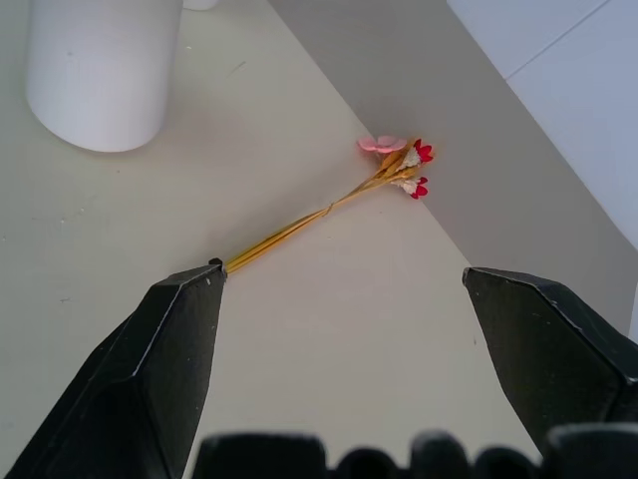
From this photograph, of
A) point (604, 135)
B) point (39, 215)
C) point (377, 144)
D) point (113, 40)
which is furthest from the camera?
point (604, 135)

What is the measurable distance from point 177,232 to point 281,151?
12.4 centimetres

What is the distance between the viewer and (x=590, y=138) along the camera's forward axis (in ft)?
1.978

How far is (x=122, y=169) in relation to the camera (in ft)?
0.840

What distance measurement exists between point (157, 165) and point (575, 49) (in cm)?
61.1

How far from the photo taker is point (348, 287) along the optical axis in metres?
0.319

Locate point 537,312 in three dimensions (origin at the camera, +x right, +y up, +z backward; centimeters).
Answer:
(4.2, -1.4, -7.3)

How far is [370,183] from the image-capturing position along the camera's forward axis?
0.372 m

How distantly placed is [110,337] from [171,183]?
8.80 inches

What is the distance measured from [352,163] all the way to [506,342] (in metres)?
0.316

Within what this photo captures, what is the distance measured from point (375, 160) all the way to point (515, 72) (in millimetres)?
384

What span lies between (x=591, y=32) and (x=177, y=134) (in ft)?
1.939

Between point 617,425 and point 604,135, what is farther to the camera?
point 604,135

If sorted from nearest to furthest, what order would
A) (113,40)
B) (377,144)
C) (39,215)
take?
(113,40)
(39,215)
(377,144)

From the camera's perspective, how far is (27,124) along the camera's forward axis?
23.5cm

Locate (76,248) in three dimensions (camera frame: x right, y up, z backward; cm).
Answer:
(-13.6, -0.6, -22.3)

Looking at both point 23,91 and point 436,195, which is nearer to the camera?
point 23,91

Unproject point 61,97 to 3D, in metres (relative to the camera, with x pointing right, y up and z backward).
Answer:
(-0.142, 0.080, -0.219)

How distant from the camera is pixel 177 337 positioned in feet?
0.234

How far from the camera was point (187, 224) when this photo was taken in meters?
0.266

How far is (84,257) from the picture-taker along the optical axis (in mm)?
223

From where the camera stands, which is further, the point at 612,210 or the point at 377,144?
the point at 612,210

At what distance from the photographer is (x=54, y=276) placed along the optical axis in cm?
21.2
